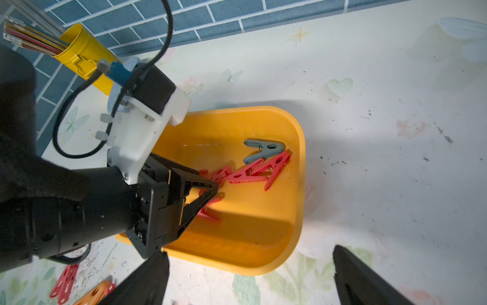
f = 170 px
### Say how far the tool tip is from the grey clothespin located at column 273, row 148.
Distance is 16.6 centimeters.

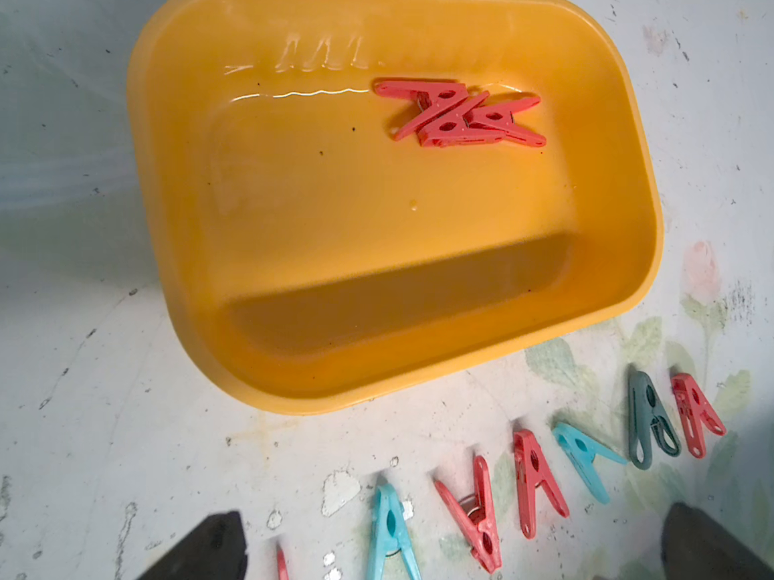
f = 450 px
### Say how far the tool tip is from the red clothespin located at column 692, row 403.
Distance is 29.0 centimeters.

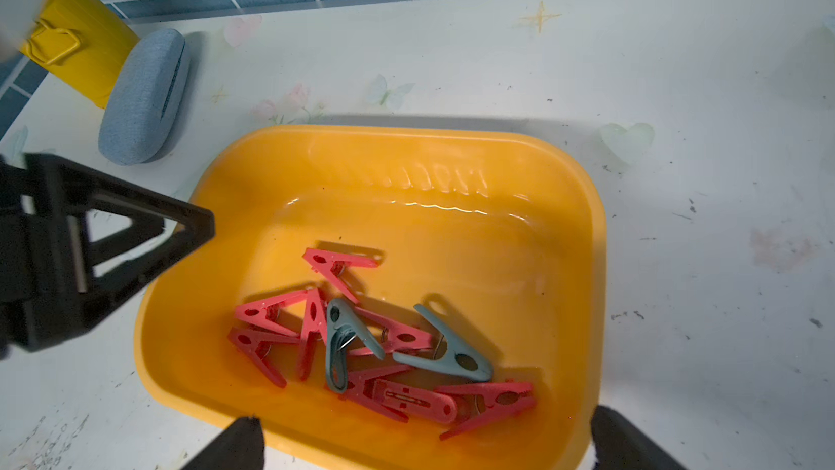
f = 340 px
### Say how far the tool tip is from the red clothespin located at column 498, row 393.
Distance is 11.1 centimeters.

